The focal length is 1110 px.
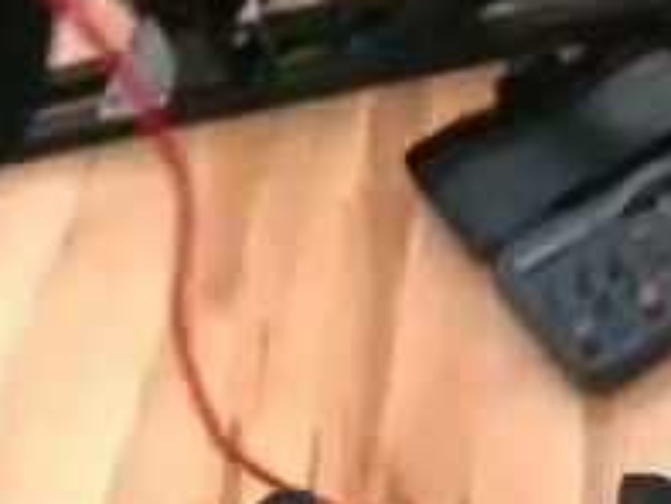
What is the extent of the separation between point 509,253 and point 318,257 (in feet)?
0.380

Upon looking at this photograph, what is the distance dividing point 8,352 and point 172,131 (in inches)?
7.09

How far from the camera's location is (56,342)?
61.2 cm

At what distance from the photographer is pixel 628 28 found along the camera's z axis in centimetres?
59.4

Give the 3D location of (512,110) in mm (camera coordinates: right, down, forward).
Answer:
(93, -73, 584)

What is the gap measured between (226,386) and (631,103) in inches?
9.71

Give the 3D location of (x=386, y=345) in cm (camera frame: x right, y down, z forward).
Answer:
(2.4, 4.5, 51.8)

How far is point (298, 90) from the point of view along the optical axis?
67.6 centimetres

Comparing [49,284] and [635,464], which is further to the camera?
[49,284]

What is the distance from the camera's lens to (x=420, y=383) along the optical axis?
1.621 feet

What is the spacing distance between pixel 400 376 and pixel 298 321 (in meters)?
0.073

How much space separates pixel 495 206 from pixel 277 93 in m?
0.194

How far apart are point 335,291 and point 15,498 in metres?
0.189

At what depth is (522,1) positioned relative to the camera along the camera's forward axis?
64.5 cm

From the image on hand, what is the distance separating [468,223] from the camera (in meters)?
0.538

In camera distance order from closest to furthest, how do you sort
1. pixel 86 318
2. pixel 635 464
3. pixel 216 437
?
pixel 635 464 → pixel 216 437 → pixel 86 318

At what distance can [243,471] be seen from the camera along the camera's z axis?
497mm

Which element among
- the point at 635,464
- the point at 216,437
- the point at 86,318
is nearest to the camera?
the point at 635,464

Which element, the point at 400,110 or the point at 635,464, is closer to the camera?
the point at 635,464

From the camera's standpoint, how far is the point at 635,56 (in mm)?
585

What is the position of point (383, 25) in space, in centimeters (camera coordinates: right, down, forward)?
(2.9, -13.4, 67.2)

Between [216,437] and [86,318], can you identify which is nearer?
[216,437]

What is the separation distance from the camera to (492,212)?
1.755 ft
